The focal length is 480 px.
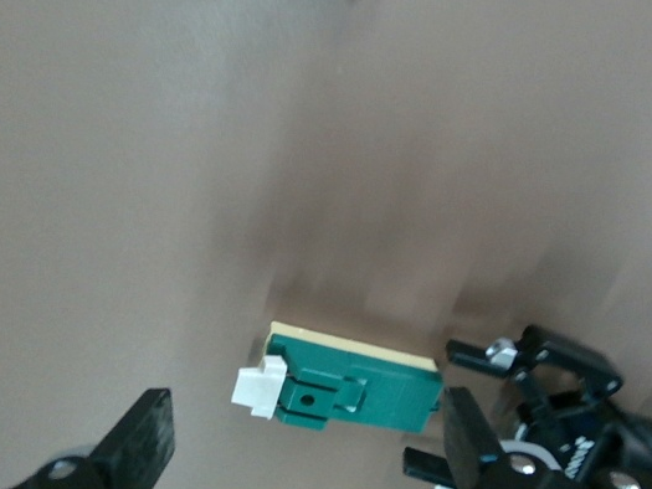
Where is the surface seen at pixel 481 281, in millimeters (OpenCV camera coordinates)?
(107, 25, 328)

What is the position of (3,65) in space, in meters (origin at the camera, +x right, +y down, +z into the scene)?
(-0.177, -0.098, 0.263)

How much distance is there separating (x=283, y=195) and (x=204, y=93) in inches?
2.95

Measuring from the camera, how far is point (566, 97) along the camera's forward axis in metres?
0.290

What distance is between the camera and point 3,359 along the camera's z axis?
0.321 metres

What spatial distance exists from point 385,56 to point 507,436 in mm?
298

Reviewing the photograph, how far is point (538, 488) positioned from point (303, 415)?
21.7 centimetres

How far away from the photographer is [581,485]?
0.343 ft

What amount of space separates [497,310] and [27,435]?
34.0 centimetres

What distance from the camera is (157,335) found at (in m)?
0.323

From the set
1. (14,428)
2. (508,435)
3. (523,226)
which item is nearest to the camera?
(523,226)

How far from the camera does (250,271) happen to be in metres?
0.313

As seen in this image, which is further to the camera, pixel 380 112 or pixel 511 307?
pixel 511 307

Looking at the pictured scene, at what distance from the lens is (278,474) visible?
14.55 inches

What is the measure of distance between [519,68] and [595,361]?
0.616ft

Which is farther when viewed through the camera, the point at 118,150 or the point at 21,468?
the point at 21,468

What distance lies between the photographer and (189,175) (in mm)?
290

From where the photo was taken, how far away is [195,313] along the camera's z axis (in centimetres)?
32.0

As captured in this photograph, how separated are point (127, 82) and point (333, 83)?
0.117 meters

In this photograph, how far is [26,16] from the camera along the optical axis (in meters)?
0.256

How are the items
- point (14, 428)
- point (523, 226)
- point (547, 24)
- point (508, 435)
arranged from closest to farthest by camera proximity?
point (547, 24), point (523, 226), point (14, 428), point (508, 435)

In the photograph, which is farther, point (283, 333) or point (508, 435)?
point (508, 435)

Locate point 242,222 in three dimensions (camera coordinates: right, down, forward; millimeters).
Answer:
(-52, -14, 302)
